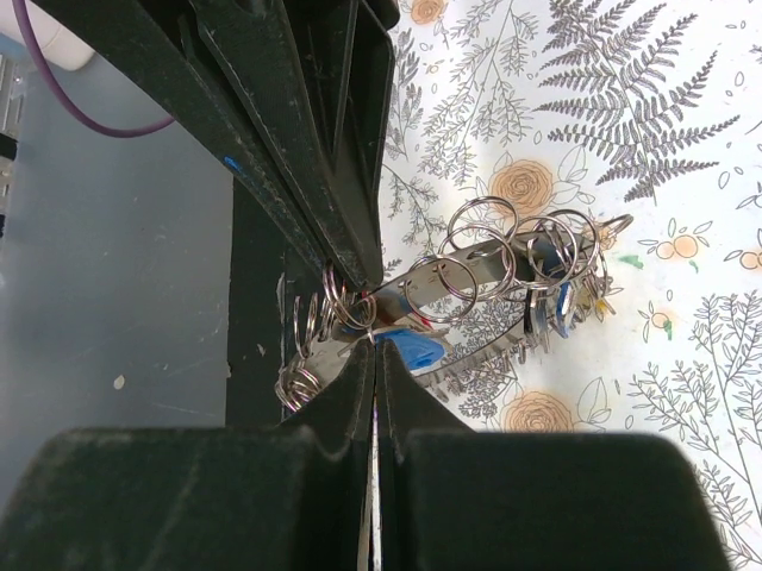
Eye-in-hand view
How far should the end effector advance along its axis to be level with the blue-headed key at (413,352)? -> about 16 millimeters
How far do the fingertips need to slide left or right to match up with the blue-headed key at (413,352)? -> right 14 millimeters
